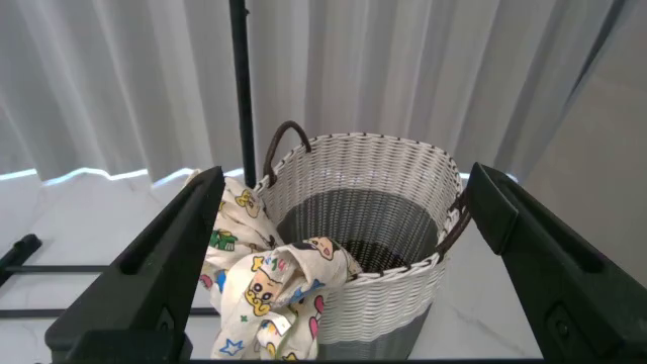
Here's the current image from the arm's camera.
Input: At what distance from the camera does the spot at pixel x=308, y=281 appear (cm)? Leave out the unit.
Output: 33.0
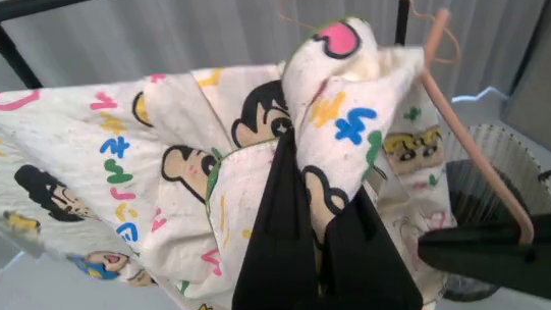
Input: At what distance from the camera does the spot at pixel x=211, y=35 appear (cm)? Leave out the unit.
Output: 117.4
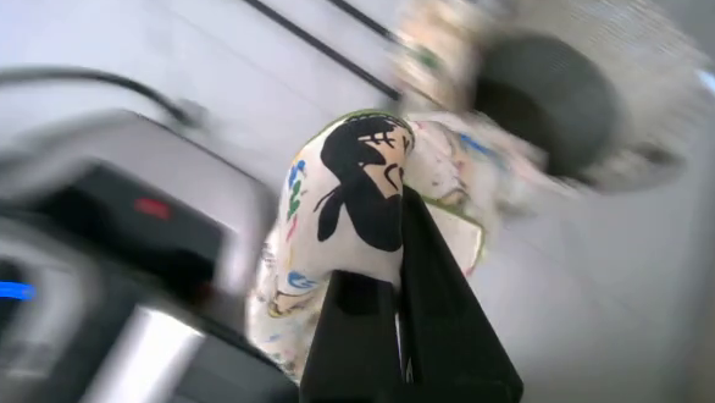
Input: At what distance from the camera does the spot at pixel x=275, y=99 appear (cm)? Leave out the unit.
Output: 95.9
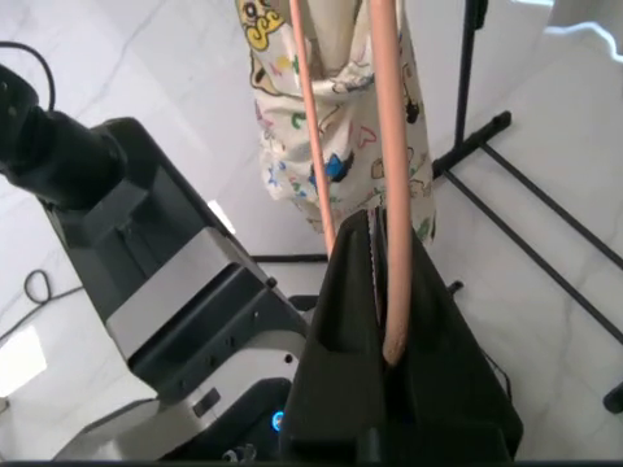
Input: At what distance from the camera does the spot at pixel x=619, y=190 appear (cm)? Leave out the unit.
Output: 106.1
